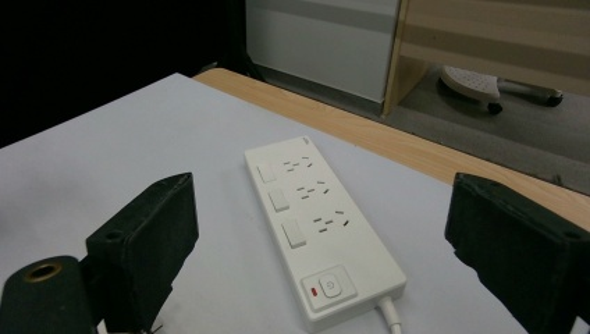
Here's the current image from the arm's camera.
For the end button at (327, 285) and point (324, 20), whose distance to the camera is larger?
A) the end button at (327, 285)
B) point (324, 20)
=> B
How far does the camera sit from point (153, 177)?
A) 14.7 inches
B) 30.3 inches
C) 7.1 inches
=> A
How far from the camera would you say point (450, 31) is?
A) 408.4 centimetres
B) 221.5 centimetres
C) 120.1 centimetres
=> C
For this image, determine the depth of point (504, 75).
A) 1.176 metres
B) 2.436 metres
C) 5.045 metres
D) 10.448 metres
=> A
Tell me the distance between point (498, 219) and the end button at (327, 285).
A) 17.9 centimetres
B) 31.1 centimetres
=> A
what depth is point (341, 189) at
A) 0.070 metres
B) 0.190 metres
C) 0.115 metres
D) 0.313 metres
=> D
